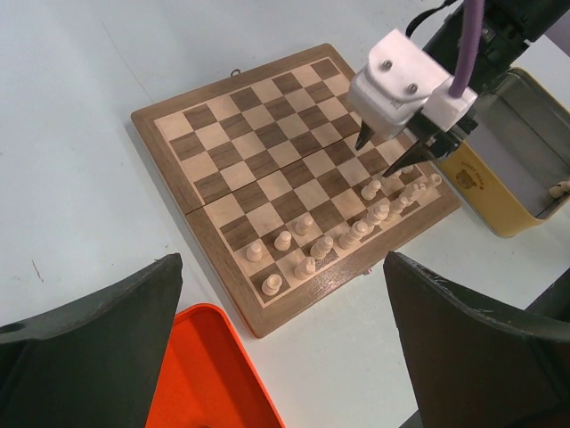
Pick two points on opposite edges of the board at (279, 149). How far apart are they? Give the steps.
True size ≈ 28.5 cm
Opposite edges: (232, 76), (360, 274)
Apparent size = √((360 − 232)² + (274 − 76)²) = 236 px
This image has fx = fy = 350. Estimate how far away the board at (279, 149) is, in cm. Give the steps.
Distance = focal length × true size ÷ apparent size = 350 × 28.5 ÷ 236 = 42.3 cm
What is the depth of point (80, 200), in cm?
36.7
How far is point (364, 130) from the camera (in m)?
0.34
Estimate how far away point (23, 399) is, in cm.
6.2
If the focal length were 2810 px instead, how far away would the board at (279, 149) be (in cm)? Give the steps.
Distance = focal length × true size ÷ apparent size = 2810 × 28.5 ÷ 236 = 339.3 cm
